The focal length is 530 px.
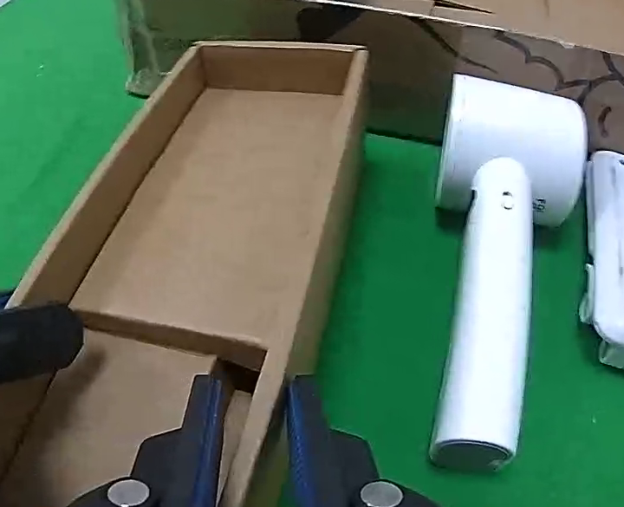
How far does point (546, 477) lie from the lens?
158 millimetres

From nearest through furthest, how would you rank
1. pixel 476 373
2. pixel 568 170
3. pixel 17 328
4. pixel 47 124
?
1. pixel 17 328
2. pixel 476 373
3. pixel 568 170
4. pixel 47 124

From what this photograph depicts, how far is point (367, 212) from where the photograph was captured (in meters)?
0.238

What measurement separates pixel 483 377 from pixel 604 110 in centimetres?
15.0

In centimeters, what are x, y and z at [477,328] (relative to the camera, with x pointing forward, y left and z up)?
(16.5, -5.4, -2.4)

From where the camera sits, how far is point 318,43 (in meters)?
0.223

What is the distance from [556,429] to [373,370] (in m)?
0.072

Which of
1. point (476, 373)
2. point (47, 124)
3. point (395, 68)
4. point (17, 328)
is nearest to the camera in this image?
point (17, 328)

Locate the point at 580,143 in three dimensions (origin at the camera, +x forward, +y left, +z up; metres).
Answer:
(0.198, -0.112, 0.045)

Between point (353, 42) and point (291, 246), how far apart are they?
0.392 ft

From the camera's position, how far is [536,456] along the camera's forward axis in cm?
16.3

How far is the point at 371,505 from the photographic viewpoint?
0.076m

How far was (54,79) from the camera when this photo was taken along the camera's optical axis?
34.7cm

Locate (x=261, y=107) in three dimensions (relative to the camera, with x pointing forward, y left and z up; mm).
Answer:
(232, 22, 66)

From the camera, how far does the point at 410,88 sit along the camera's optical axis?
24.9 centimetres

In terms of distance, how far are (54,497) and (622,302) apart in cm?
20.2

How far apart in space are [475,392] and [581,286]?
88mm

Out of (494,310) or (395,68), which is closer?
(494,310)

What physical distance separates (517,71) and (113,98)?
24.3 centimetres

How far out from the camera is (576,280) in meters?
0.207

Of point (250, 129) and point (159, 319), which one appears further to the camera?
point (250, 129)

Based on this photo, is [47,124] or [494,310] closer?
[494,310]

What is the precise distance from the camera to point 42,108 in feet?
1.056
